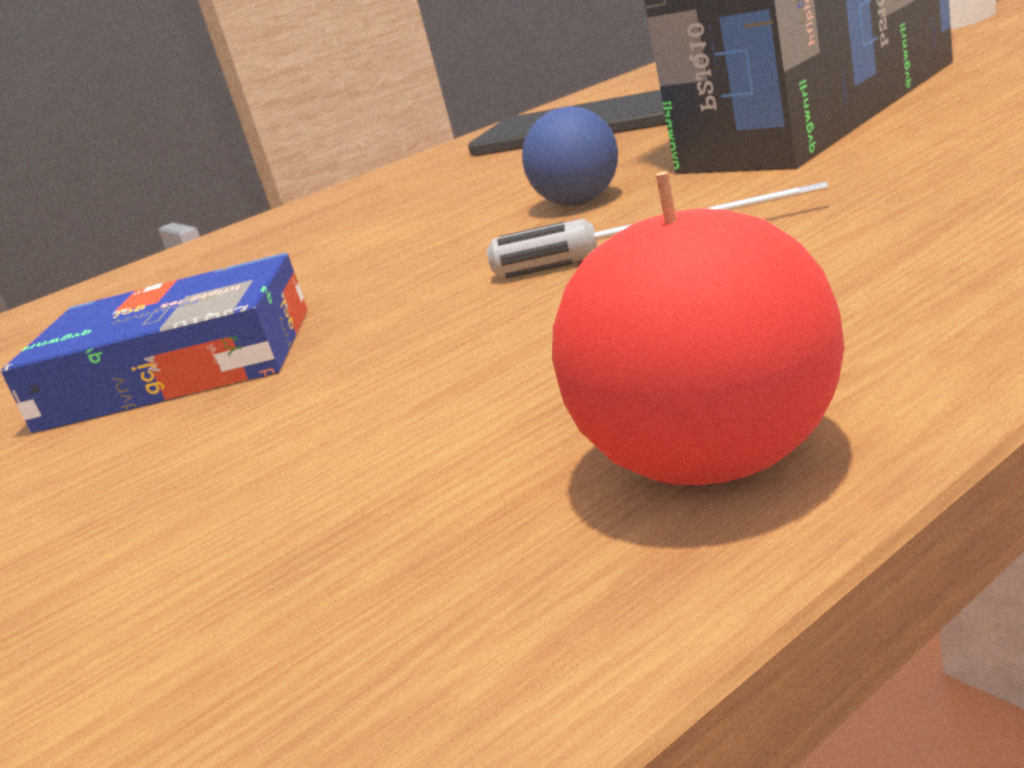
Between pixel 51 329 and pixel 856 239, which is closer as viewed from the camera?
pixel 856 239

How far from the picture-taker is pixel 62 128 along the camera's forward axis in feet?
11.296

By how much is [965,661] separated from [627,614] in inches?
48.06

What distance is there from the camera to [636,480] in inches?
8.90

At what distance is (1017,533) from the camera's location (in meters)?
0.212

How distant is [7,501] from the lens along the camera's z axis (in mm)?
304

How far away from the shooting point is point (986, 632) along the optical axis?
1.191 metres

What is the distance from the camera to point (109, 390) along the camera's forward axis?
0.348 meters

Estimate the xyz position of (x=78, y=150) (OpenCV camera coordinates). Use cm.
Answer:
(-150.4, -81.0, 348.8)

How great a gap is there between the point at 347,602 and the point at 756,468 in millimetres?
89

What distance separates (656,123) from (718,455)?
402 millimetres

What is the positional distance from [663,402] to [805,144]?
0.271 m

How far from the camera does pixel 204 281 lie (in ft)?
1.263

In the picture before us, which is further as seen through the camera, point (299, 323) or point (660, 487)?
point (299, 323)

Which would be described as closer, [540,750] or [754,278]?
[540,750]

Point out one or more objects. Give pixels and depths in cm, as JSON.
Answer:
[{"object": "ball", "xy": [570, 156], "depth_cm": 42.6}, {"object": "box", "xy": [159, 344], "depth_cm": 34.1}]

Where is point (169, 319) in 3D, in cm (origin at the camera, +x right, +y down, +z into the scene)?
(-11.8, -2.2, 34.8)

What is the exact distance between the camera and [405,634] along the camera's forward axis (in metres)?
0.195
